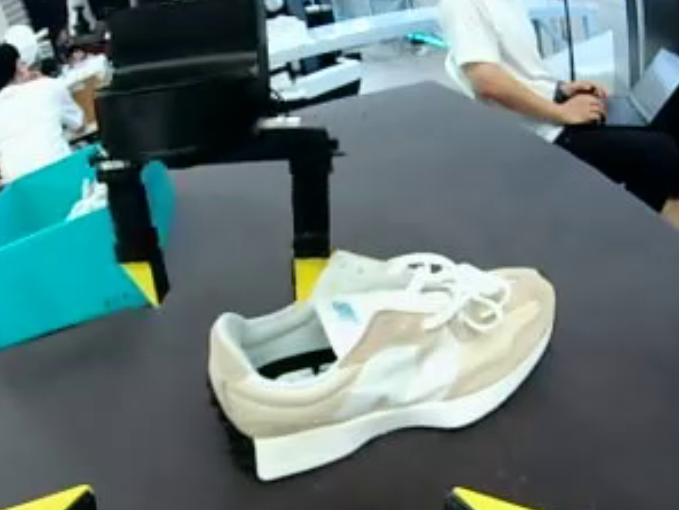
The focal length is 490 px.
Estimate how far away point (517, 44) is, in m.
1.053
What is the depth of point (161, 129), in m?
0.166
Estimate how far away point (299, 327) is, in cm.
36.7
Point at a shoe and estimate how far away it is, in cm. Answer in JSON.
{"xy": [411, 341], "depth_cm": 30.9}
